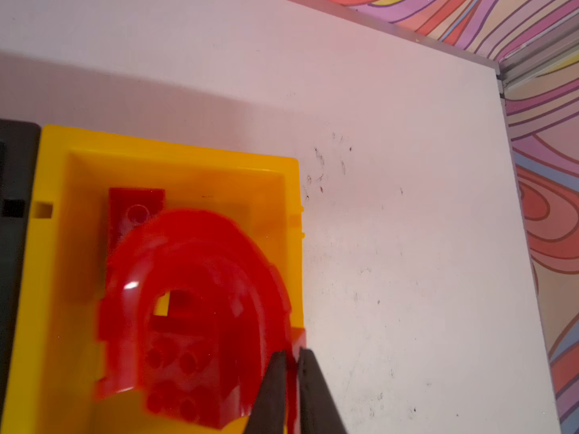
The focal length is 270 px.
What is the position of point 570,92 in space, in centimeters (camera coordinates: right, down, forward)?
(40.0, -16.7, 38.1)

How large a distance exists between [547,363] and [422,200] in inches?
10.00

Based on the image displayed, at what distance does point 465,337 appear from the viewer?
0.29 meters

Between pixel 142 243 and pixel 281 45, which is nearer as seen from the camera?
pixel 142 243

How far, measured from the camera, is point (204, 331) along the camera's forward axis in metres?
0.10

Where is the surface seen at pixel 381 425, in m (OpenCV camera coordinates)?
(0.081, 0.171, 0.240)

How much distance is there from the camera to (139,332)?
110 millimetres

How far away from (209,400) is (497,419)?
347 millimetres

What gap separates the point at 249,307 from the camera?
10.0cm

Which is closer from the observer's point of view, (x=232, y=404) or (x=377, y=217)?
(x=232, y=404)

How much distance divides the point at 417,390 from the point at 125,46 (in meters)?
0.38

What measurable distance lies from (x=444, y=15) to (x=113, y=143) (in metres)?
0.42

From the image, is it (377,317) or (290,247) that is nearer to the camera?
(290,247)

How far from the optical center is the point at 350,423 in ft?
0.75

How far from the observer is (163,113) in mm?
211

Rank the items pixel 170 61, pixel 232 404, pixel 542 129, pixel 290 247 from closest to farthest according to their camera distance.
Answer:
pixel 232 404 < pixel 290 247 < pixel 170 61 < pixel 542 129

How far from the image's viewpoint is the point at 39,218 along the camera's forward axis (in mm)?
110

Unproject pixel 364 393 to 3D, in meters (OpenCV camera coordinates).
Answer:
(0.065, 0.144, 0.238)

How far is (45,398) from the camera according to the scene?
0.11 m

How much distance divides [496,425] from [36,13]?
0.54 metres

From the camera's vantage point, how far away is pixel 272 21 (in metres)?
0.26

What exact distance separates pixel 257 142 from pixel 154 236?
0.15 metres

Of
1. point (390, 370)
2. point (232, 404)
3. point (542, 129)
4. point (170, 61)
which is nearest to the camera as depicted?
point (232, 404)
